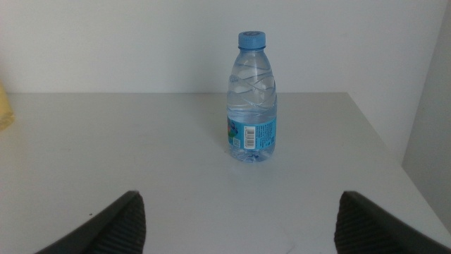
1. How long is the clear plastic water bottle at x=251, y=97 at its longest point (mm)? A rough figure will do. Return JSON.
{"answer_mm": 160}
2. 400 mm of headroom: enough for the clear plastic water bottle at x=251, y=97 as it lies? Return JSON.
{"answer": true}
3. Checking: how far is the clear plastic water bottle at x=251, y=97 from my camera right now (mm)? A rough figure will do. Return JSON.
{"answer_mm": 367}
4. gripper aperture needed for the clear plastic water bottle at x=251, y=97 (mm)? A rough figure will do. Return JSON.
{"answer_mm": 59}
